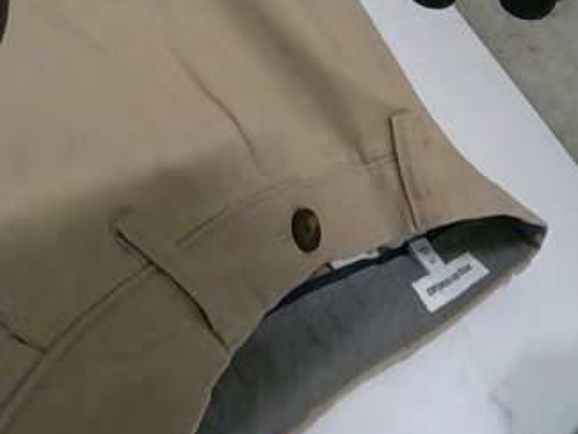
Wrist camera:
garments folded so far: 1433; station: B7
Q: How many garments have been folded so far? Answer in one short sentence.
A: So far, 1433 garments have been folded.
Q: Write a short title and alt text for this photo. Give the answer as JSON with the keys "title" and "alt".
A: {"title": "Tan Trousers on a White Surface", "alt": "Close view of tan trousers with a dark button, belt loops and a grey inner lining with a white label, lying on a white surface."}
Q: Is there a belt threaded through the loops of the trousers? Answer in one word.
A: No
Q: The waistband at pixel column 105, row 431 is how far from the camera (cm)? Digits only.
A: 15.4
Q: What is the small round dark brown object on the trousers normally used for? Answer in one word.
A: Fastening
